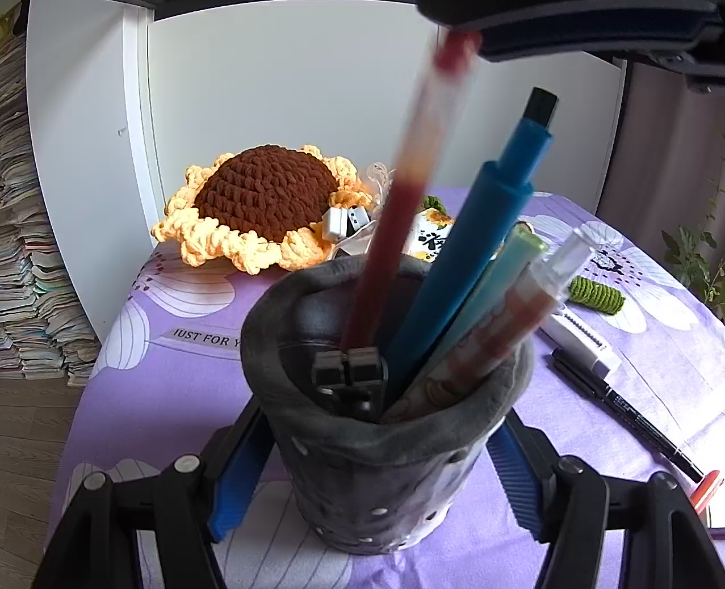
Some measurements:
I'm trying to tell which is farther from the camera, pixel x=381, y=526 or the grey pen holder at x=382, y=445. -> Pixel x=381, y=526.
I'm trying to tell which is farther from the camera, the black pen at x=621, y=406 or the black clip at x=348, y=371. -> The black pen.
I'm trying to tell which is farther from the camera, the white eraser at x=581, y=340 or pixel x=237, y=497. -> The white eraser at x=581, y=340.
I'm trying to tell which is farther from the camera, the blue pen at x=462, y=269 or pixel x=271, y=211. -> Pixel x=271, y=211.
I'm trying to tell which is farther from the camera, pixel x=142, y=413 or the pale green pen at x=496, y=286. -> Pixel x=142, y=413.
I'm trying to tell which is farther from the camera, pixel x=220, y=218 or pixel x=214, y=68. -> Pixel x=214, y=68.
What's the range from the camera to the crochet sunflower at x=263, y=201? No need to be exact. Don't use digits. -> Twenty-five centimetres.
